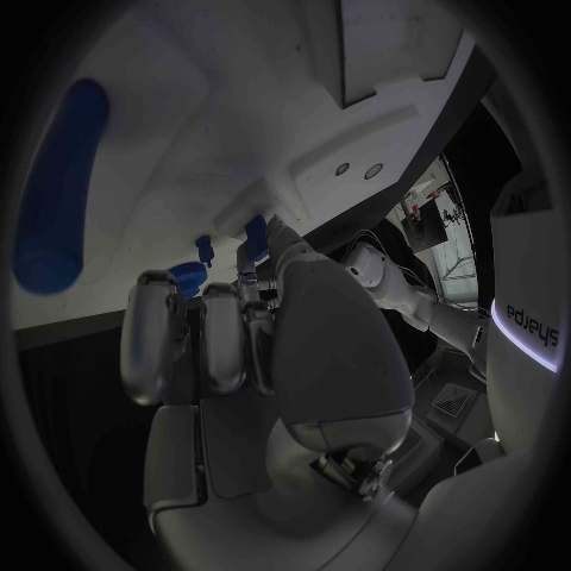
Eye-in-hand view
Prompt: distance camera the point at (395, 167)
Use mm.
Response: 148 millimeters

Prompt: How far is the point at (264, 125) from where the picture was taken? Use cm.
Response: 6.5 centimeters

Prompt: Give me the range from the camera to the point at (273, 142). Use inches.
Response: 3.0 inches

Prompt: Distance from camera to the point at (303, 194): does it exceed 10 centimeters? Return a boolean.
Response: true

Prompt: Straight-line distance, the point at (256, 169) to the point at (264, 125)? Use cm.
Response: 2.7 centimeters

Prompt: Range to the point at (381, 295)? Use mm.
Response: 369 millimeters

